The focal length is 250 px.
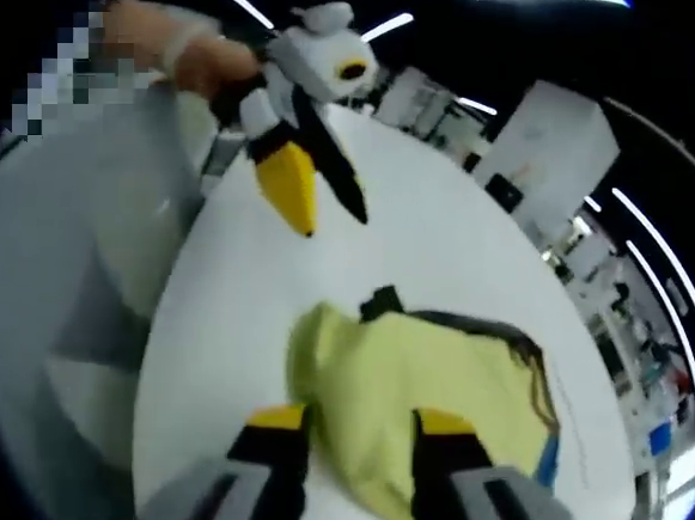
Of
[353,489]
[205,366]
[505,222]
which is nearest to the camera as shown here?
[353,489]

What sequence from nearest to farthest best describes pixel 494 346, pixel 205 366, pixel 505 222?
pixel 205 366, pixel 494 346, pixel 505 222

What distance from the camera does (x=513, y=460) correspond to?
15.3 centimetres

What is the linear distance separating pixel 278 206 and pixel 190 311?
0.11 metres

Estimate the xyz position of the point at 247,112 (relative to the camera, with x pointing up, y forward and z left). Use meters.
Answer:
(0.091, 0.125, 0.061)

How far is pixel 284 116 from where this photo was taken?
0.13 metres

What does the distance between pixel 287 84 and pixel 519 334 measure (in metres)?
0.40

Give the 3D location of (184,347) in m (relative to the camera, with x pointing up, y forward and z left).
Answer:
(-0.057, 0.141, 0.115)

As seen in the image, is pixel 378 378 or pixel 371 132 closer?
pixel 378 378

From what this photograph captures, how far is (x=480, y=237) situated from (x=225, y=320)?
0.60m

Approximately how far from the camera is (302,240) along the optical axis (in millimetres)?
276

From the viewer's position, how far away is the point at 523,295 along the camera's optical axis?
45.8 centimetres

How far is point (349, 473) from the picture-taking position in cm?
10.7

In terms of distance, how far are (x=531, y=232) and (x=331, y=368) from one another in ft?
9.50

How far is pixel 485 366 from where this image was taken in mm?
229

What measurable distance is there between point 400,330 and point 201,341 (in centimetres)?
14.8

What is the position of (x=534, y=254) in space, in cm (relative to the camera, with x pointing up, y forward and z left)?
(4.9, 84.3, -77.9)

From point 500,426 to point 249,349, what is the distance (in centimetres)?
25.7

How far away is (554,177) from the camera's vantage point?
183.0 centimetres

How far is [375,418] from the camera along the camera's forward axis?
0.13 meters

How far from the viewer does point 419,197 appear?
564 mm

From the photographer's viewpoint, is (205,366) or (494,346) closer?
(205,366)
